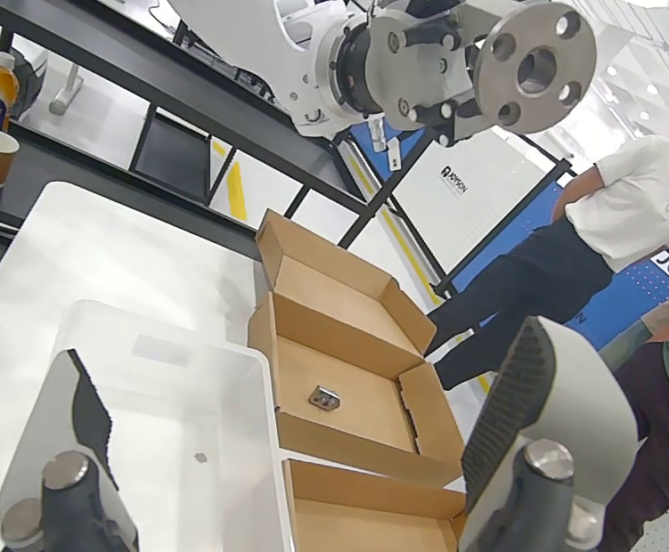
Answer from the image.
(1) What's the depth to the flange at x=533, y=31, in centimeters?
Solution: 19.7 centimeters
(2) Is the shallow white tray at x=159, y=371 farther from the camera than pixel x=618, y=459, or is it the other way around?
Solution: the shallow white tray at x=159, y=371
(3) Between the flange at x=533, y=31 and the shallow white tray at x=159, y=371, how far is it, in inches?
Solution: 16.1 inches
